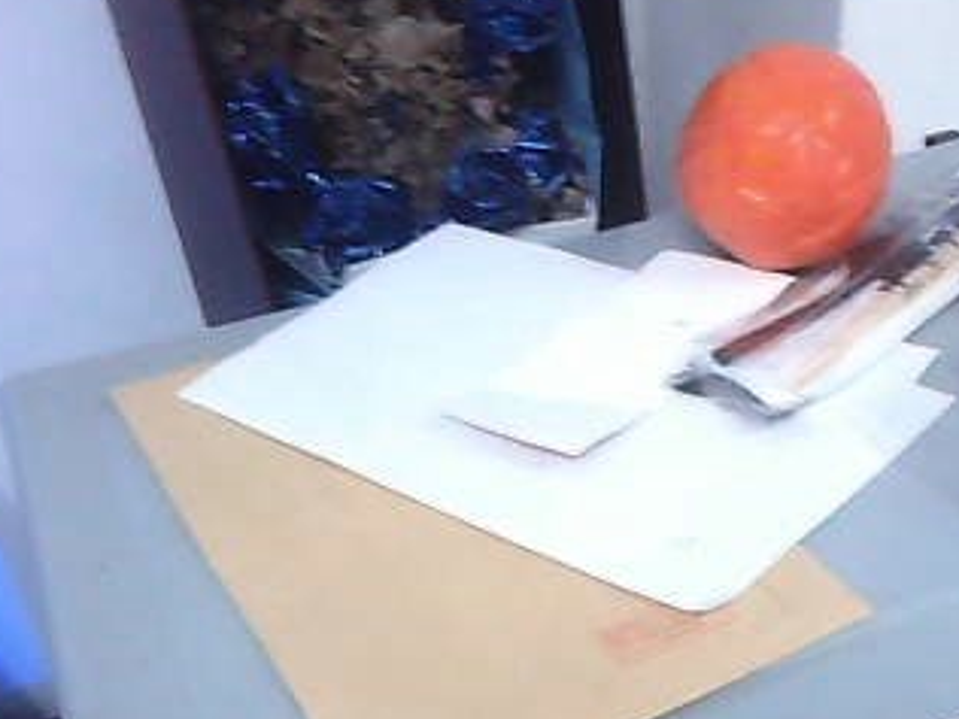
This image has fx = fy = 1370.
Is the orange ball less than 0.04 metres wide?
no
Ignoring left and right, is the orange ball up or down from the brown paper envelope in the picture?
up
Which way along the image's horizontal axis does the orange ball need to go to meet the brown paper envelope? Reply with left or right.
left
